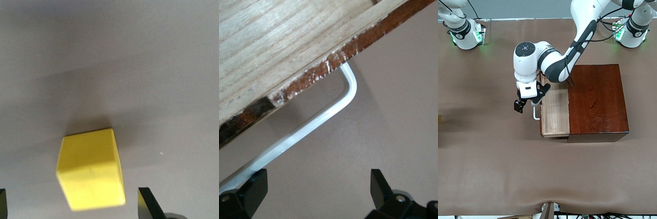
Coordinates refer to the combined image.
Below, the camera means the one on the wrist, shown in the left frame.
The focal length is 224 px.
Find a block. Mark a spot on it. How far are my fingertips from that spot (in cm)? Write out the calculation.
Where the fingertips would meet: at (72, 192), depth ≈ 16.4 cm
Block: at (91, 169), depth ≈ 17.7 cm
Ahead = object depth − fingertip depth = 17.7 − 16.4 = 1.3 cm
Right of the fingertips ≈ 1.4 cm
Down from the fingertips ≈ -1.3 cm
Total distance = √(ahead² + right² + down²) = √(1.3² + 1.4² + (-1.3)²) = 2.3 cm
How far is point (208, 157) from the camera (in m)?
0.225
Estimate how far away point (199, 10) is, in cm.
16.0
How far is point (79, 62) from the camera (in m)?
0.183
